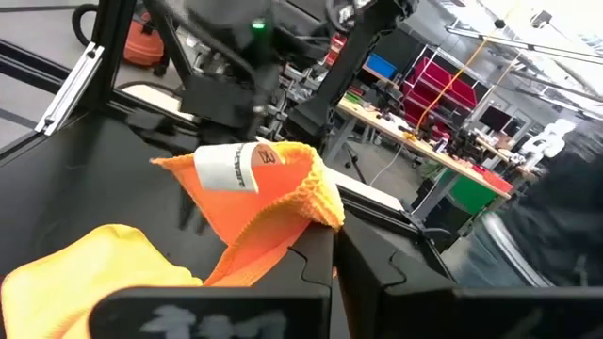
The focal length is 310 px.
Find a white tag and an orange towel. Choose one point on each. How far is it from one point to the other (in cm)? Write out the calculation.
White tag: at (224, 161), depth ≈ 11.6 cm
Orange towel: at (101, 271), depth ≈ 28.5 cm
Difference in the image plane ≈ 18.8 cm
Depth difference = 28.5 - 11.6 = 16.9 cm
Total distance = sqrt(difference in the image plane^2 + depth difference^2) = sqrt(18.8^2 + 16.9^2) = 25.3 cm
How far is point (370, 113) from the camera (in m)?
2.329
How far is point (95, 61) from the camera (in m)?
0.443
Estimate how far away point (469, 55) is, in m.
4.523
